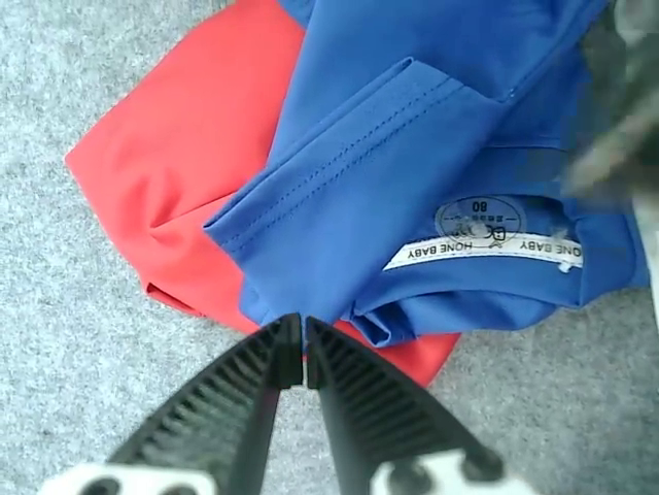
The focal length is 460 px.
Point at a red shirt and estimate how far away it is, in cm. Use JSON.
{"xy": [195, 156], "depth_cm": 20.7}
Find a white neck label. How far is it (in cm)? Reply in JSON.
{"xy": [480, 248], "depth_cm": 19.6}
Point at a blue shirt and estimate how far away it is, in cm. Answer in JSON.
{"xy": [412, 156], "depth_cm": 17.7}
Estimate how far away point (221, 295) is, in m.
0.214
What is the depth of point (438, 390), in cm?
22.3
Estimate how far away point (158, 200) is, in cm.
21.4
